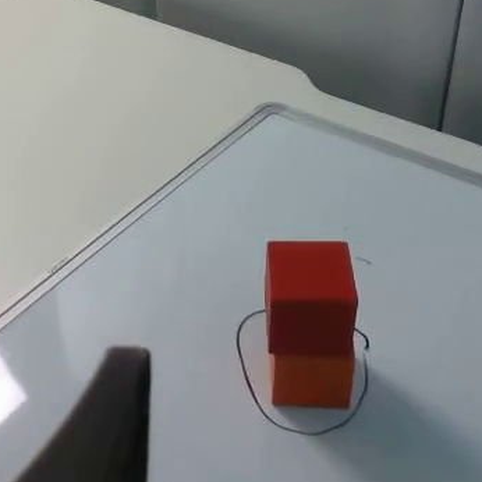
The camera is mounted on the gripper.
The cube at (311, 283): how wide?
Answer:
A grasp on the cube at (311, 283) requires a jaw opening of about 0.052 m.
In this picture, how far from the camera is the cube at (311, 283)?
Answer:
The distance between the lens and the cube at (311, 283) is 0.496 m.
